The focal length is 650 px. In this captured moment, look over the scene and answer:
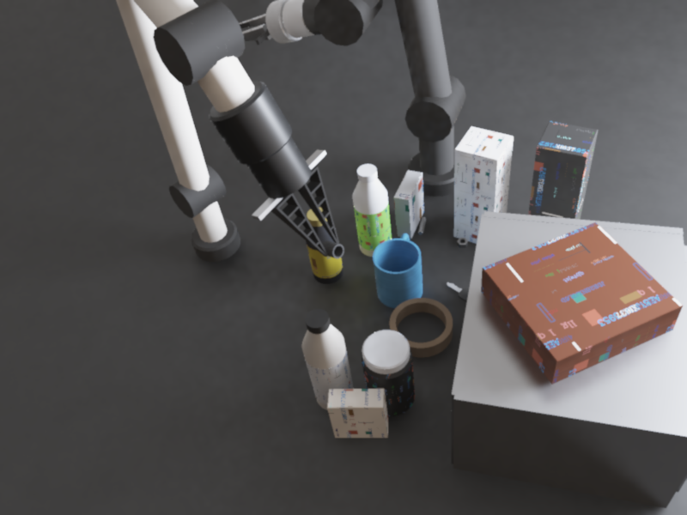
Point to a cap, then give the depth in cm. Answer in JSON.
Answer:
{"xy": [333, 249], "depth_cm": 83.3}

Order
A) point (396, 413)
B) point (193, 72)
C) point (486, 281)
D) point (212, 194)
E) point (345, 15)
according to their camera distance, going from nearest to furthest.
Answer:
1. point (193, 72)
2. point (486, 281)
3. point (396, 413)
4. point (345, 15)
5. point (212, 194)

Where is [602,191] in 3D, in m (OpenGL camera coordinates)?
(0.460, 0.117, -1.156)

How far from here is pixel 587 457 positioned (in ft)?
2.423

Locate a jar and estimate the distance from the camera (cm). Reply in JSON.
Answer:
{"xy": [390, 369], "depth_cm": 81.8}

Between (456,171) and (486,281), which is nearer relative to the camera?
(486,281)

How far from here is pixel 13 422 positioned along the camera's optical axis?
0.970 meters

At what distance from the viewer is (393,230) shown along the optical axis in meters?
1.152

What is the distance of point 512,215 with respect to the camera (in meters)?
0.902

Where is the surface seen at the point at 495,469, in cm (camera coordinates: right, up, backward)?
(19.0, -26.6, -81.7)

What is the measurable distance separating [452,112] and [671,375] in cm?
55.0

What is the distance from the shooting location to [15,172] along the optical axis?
1.410m

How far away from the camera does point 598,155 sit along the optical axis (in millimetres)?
1223

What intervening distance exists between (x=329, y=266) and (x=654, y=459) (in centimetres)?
54.1

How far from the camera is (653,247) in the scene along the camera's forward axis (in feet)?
2.731

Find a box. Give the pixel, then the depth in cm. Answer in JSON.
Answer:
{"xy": [409, 203], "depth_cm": 107.2}

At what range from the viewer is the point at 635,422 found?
2.214ft

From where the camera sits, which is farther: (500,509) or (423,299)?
(423,299)

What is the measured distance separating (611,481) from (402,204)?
1.701 ft

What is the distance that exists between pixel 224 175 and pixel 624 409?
889 millimetres
